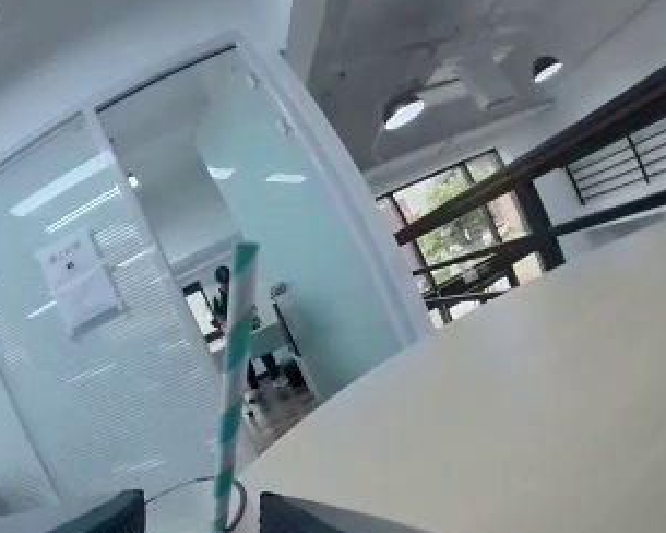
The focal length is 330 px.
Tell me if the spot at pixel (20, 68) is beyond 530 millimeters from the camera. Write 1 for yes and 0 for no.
1
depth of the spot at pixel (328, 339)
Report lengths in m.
2.179 meters
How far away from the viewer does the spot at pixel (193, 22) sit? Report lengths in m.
1.670 meters
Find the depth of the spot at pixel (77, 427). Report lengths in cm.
117.0 centimeters
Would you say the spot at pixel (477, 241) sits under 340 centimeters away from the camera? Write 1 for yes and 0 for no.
0
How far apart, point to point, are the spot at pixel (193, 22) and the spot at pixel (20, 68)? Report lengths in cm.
110.9 centimeters
